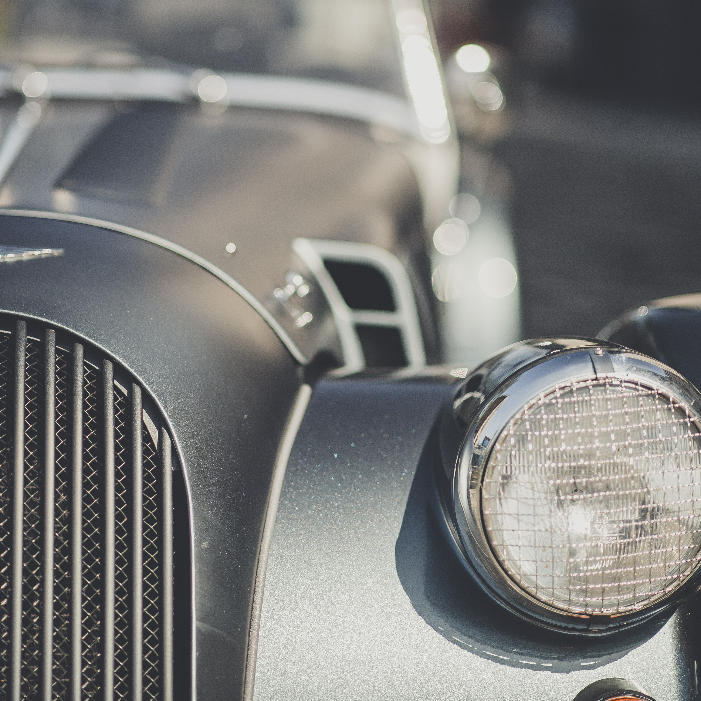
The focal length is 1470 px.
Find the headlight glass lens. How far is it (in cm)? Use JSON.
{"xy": [602, 495], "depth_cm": 104.2}
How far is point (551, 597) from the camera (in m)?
1.046
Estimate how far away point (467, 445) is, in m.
1.062
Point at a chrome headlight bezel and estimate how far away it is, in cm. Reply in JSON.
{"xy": [511, 401], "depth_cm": 105.2}
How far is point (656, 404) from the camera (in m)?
1.052
